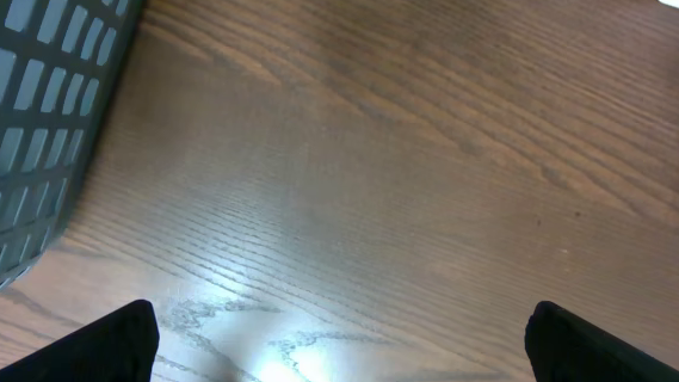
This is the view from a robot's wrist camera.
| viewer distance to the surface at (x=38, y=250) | 28 centimeters |
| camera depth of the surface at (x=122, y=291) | 33 centimeters |
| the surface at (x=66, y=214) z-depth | 31 centimeters |
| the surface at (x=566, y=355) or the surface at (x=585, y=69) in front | The surface at (x=566, y=355) |
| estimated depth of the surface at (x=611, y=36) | 34 centimeters |
